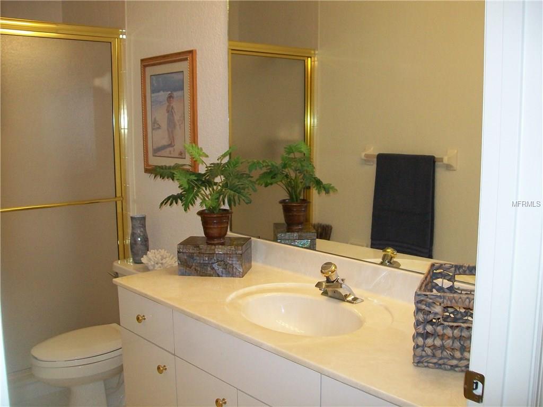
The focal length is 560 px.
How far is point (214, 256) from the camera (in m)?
2.158
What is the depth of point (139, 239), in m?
2.809
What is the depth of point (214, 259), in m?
2.158
